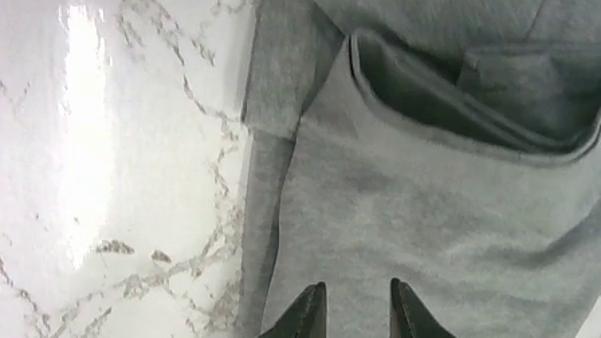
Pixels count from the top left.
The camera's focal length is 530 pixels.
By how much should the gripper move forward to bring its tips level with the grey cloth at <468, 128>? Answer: 88mm
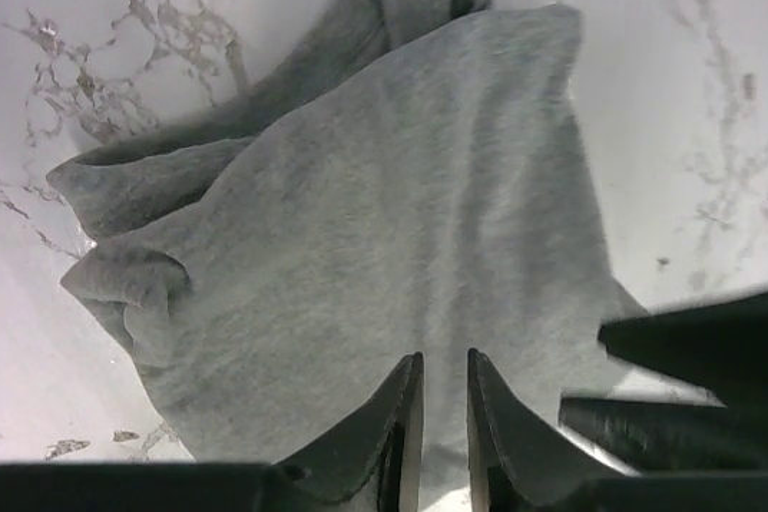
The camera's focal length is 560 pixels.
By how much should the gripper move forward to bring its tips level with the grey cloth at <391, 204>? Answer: 70mm
